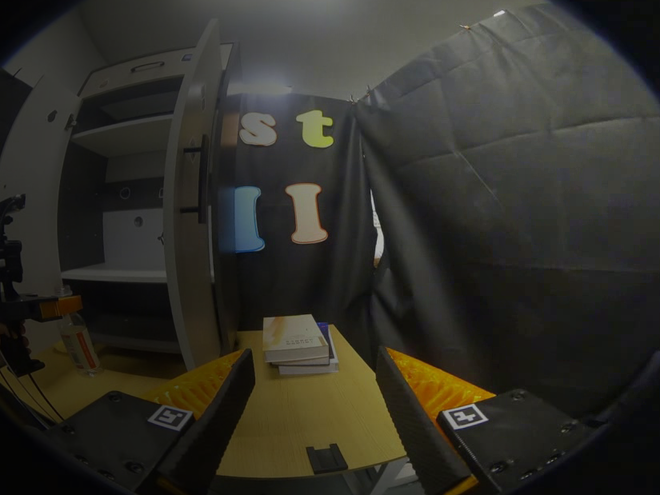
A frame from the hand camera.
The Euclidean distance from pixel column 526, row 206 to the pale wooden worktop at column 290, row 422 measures 842 millimetres.
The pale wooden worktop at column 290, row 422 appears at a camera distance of 446 millimetres.
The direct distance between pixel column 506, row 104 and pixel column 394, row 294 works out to 946 millimetres.
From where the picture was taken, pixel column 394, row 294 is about 1075 millimetres away.
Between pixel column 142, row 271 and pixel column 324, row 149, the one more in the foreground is pixel column 142, row 271.
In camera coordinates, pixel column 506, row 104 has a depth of 510 millimetres.
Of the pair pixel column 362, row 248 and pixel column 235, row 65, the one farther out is pixel column 362, row 248.
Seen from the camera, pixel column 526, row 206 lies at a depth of 528 millimetres.
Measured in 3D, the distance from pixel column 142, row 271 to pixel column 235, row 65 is 752 millimetres.
